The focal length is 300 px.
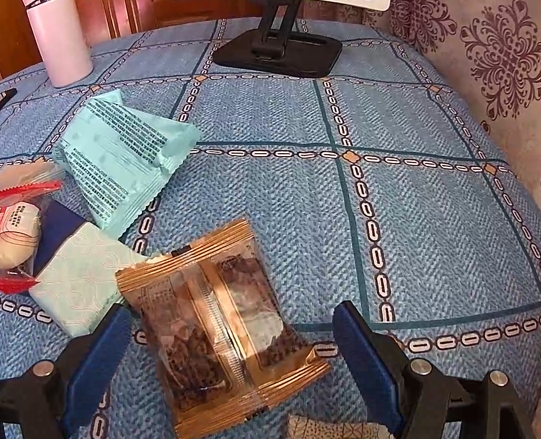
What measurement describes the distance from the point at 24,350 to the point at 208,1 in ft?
3.074

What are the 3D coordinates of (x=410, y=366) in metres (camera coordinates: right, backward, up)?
(0.041, -0.071, -0.041)

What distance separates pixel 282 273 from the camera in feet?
0.472

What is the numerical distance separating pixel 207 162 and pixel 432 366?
172mm

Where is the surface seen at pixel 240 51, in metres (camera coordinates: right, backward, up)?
(-0.030, -0.315, 0.199)

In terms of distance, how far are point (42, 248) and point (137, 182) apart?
68mm

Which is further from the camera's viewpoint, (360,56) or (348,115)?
(360,56)

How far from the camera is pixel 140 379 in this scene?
107mm

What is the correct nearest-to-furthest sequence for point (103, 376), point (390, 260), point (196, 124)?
1. point (103, 376)
2. point (390, 260)
3. point (196, 124)

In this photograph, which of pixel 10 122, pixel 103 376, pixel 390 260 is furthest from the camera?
pixel 10 122

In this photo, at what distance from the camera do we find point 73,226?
14.1 cm

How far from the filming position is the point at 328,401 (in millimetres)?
106

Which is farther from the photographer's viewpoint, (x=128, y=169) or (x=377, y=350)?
(x=128, y=169)

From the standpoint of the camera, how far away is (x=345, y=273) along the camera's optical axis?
0.475 ft

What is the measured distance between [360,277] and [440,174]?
0.369 ft

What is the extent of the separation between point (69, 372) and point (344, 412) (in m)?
0.102

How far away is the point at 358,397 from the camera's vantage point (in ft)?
0.349

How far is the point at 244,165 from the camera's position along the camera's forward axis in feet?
0.625

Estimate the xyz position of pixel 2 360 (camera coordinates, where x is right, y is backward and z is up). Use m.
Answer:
(-0.141, -0.099, -0.077)

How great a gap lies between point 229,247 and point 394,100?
22.8 centimetres

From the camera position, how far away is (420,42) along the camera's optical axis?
336 mm

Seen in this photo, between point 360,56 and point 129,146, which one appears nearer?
point 129,146

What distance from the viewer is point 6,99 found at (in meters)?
0.298
